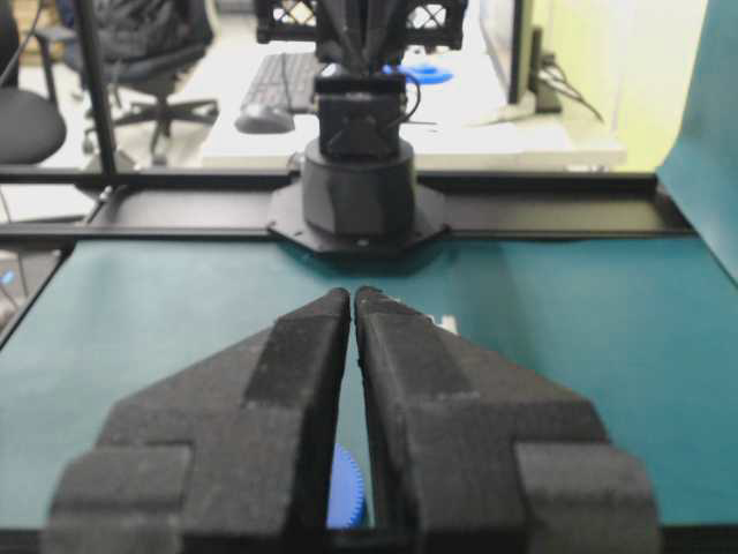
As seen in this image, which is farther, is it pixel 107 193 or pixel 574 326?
pixel 107 193

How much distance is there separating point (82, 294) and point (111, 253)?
0.254 feet

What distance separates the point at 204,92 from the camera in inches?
131.68

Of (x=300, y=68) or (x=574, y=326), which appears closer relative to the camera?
(x=574, y=326)

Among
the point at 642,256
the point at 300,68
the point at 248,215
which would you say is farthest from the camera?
the point at 300,68

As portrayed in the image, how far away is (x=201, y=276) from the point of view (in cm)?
68.8

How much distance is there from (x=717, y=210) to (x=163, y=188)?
59.5 centimetres

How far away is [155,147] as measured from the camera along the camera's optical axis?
3079 millimetres

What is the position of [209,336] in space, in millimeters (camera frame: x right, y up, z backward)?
(-125, -39, -605)

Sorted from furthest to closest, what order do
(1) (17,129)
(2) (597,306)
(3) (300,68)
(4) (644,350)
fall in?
1. (1) (17,129)
2. (3) (300,68)
3. (2) (597,306)
4. (4) (644,350)

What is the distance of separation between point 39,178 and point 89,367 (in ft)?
1.398

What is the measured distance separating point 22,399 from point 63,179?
426mm

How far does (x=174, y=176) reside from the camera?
868 mm

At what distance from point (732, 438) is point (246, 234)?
0.469 m

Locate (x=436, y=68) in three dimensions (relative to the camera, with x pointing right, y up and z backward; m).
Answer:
(0.128, 0.390, -1.332)

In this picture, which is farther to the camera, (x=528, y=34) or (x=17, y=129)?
(x=17, y=129)

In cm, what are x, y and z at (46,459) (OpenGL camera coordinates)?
(-20.6, -11.1, -48.5)

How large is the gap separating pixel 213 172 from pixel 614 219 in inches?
17.73

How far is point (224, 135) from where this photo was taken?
1.070 m

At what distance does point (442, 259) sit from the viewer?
2.360 feet

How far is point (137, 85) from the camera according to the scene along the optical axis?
9.761 ft

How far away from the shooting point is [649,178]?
0.862 metres

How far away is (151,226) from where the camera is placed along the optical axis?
30.77 inches
